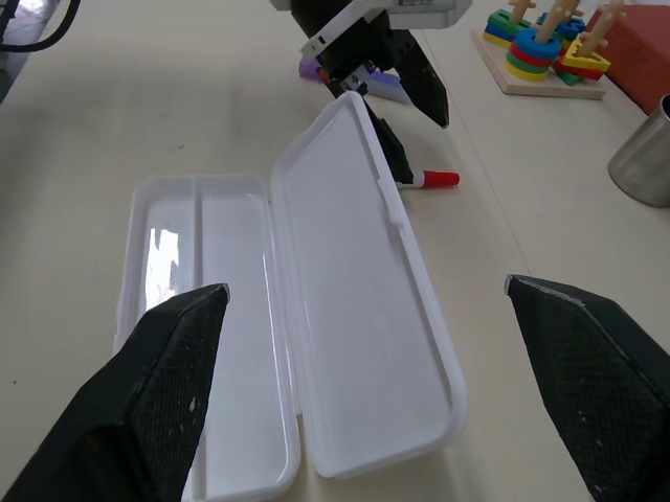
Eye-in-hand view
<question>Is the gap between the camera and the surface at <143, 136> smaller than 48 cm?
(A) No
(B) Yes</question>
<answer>(B)</answer>
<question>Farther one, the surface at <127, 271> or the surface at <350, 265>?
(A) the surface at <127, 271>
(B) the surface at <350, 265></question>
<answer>(A)</answer>
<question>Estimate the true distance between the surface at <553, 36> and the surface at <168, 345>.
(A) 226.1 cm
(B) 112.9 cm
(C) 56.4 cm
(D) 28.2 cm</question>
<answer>(C)</answer>
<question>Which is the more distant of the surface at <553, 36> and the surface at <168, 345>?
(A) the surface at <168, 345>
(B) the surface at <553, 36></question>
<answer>(B)</answer>
